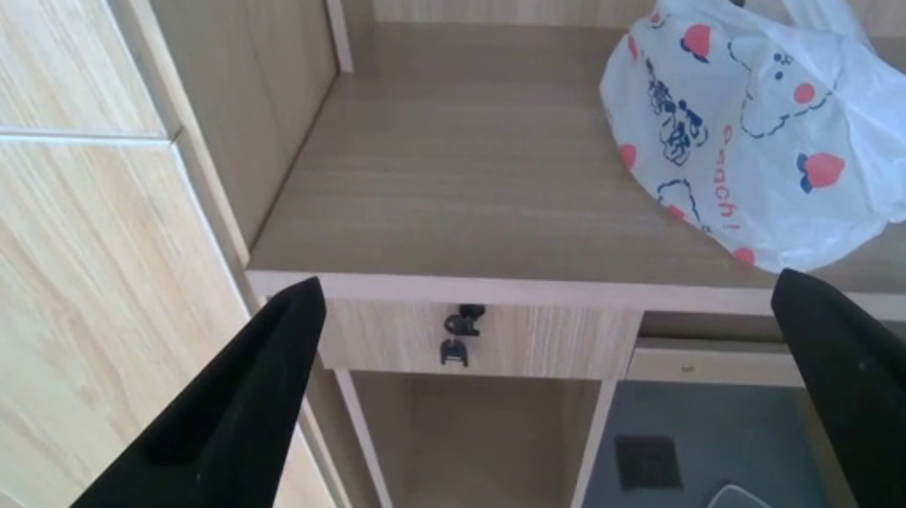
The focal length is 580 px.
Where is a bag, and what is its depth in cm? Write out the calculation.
Location: (792, 146)
Endpoints: (693, 225), (866, 43)
Size in pixels = sqrt((866 - 693)**2 + (225 - 43)**2) = 251 px
Physical size ~ 16.4 cm
Depth = focal length * physical size / size in pixels = 580 * 16.4 / 251 = 37.9 cm
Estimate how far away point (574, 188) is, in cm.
52.6
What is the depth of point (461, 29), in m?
0.72
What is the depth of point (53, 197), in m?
0.41
